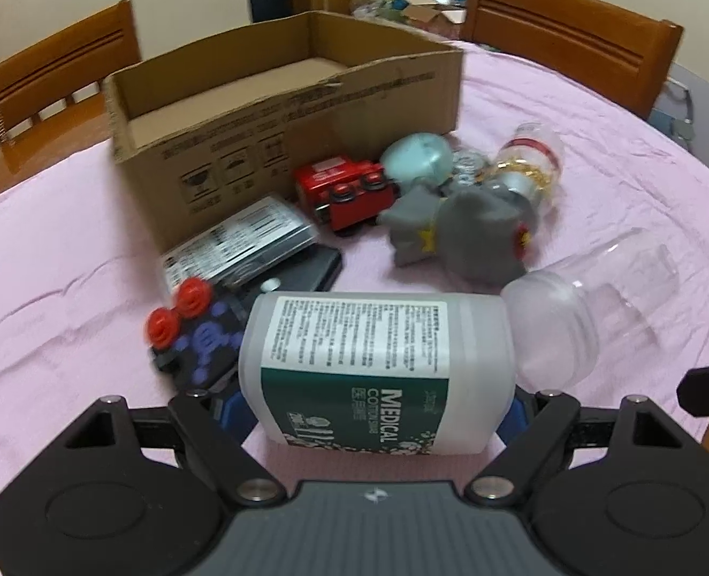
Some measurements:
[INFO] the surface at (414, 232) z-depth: 19.5 centimetres.
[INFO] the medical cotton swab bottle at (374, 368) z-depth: 10.7 centimetres.
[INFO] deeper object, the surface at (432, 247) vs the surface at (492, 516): The surface at (432, 247).
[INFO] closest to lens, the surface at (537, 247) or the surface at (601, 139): The surface at (537, 247).
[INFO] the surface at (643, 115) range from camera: 39.4 centimetres.
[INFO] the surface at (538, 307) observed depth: 14.1 centimetres.
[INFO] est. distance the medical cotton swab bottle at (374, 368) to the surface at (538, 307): 7.5 centimetres.
